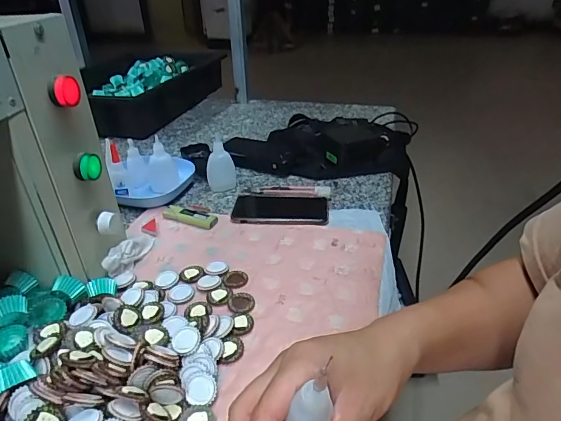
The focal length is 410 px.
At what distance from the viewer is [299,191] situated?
25.98 inches

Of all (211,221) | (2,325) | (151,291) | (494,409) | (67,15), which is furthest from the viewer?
(67,15)

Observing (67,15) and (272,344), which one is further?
(67,15)

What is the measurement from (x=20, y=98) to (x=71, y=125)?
2.26 inches

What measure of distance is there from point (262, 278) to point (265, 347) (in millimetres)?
99

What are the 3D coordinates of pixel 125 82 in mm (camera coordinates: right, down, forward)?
(-416, -345, 1104)

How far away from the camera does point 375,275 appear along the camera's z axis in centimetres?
48.2

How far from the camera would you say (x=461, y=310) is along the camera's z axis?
32.5cm

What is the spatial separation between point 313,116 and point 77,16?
630mm

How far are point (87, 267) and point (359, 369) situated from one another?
345mm

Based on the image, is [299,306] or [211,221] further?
[211,221]

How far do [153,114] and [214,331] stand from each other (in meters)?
0.669

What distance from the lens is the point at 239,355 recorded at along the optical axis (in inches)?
15.35

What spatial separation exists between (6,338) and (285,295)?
0.274m

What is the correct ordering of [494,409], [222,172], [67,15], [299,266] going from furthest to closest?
[67,15], [222,172], [299,266], [494,409]

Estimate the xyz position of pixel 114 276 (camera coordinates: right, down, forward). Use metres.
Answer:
(-0.197, 0.078, 0.489)

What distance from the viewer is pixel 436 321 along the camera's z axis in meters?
0.309

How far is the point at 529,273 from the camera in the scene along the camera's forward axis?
1.168ft

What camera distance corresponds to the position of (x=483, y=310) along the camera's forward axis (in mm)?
327

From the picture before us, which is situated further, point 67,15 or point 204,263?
point 67,15

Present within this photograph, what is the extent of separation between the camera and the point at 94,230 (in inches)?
18.08

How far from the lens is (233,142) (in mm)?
788

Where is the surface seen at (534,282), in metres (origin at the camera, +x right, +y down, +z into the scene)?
(0.215, 0.061, 0.348)
